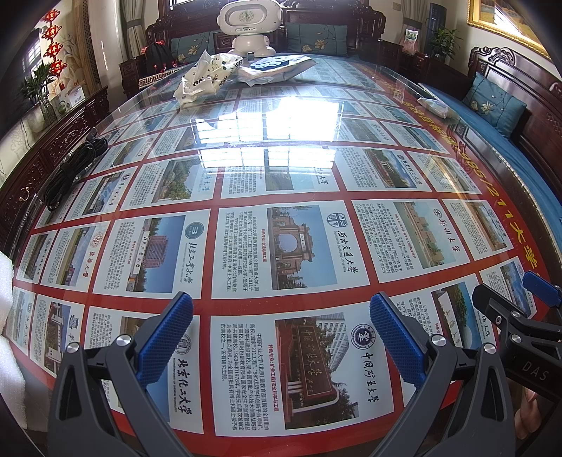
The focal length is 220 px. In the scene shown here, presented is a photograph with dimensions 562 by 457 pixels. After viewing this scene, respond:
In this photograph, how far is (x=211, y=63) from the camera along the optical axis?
303mm

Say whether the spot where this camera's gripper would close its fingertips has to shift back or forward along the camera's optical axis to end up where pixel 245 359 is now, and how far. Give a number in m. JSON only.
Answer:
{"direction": "back", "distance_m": 0.031}

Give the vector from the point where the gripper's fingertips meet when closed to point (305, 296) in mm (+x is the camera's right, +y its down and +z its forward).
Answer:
(14, 1, -9)

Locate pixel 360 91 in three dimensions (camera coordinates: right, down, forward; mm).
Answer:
(169, -305, 365)

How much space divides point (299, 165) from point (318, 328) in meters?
0.141

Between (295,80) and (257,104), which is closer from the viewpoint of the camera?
(257,104)

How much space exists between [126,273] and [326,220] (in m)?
0.152

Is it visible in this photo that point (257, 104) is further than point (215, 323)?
Yes

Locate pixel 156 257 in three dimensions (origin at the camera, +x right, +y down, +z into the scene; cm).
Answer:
(-8.8, 1.7, 13.4)

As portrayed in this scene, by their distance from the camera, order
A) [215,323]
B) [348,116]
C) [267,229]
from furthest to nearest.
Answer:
1. [348,116]
2. [267,229]
3. [215,323]

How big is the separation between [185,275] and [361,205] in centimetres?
14.0

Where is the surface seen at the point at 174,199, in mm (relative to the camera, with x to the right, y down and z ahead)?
(-92, -30, 167)

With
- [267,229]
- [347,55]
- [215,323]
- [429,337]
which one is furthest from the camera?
[347,55]

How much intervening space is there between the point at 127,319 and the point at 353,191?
19.7cm

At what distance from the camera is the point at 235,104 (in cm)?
29.2

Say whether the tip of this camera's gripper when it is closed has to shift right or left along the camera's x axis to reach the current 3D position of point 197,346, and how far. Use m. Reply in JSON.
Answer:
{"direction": "left", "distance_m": 0.047}

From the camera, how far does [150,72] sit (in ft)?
3.607

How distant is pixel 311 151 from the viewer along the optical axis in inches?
8.15

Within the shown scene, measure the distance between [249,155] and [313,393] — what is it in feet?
0.657

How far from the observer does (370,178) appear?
0.184 meters

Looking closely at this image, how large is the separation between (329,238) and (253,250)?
0.052 m

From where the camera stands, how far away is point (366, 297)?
0.394ft

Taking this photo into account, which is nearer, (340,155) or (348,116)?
(340,155)

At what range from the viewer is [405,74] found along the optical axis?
0.999 metres

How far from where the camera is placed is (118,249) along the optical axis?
137 mm

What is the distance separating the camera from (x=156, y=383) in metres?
0.085

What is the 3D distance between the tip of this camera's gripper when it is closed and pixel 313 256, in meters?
0.030
